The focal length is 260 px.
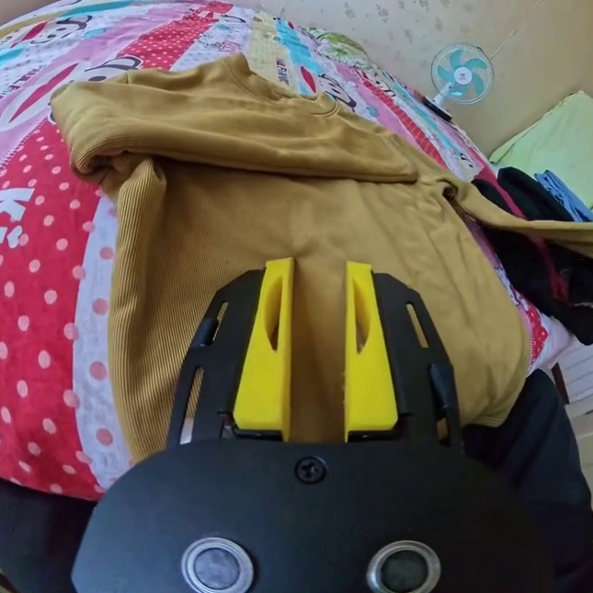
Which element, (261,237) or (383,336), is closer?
(383,336)

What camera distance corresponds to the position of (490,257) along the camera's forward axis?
14.26 inches

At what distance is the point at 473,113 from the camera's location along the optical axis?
1.252 m

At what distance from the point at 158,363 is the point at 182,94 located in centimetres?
21.7

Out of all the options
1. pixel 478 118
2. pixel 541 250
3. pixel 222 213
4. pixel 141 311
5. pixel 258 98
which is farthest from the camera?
pixel 478 118

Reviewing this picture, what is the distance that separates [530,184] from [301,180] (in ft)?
1.746

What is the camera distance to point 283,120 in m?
0.223

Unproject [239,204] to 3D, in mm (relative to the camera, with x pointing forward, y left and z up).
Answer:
(168, 40, 62)

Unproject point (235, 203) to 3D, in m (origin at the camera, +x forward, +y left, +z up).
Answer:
(0.167, 0.042, 0.062)

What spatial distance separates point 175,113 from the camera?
6.43 inches

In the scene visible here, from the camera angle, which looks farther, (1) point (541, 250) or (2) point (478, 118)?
(2) point (478, 118)

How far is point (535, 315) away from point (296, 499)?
51.5 cm

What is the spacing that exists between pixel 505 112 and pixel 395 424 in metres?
2.316

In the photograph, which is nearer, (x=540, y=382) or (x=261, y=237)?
(x=261, y=237)

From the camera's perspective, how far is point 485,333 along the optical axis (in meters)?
0.228

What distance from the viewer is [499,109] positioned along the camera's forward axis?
1187 mm

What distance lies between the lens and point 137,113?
143 millimetres

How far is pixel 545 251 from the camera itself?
1.070 feet

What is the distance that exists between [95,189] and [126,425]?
13.7 centimetres

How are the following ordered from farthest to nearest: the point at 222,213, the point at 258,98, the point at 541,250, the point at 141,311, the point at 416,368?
1. the point at 541,250
2. the point at 258,98
3. the point at 222,213
4. the point at 141,311
5. the point at 416,368

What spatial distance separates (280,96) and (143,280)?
11.55 inches

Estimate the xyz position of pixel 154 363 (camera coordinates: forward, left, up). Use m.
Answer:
(0.104, 0.062, -0.030)

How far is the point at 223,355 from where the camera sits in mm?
82
